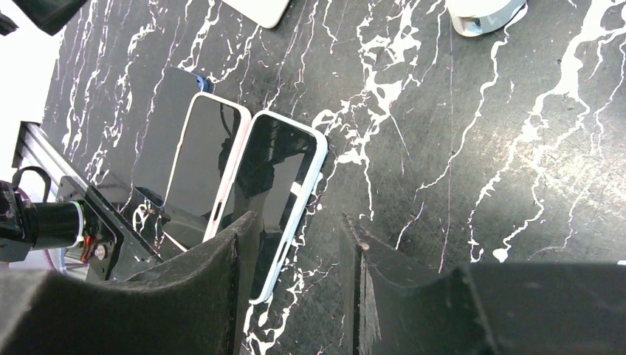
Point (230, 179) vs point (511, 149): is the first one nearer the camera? nope
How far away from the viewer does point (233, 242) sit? Close to 102 millimetres.
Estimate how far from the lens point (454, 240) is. 193 millimetres from the camera.
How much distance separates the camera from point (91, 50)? Around 478 millimetres.
